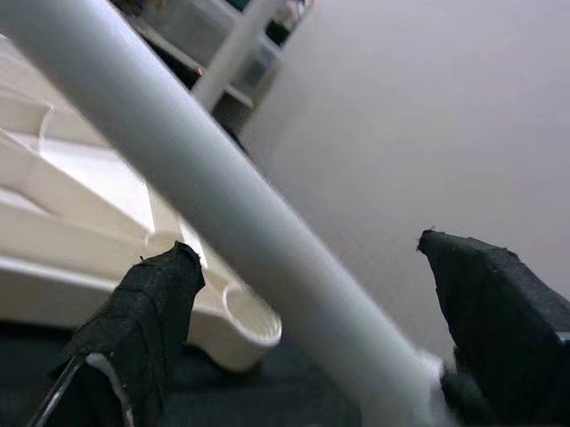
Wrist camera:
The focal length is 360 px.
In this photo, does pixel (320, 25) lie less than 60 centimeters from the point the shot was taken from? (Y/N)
N
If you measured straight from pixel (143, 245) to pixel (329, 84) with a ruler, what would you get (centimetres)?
65.2
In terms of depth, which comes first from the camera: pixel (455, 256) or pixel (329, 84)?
pixel (455, 256)
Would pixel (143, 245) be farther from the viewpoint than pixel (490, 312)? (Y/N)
Y
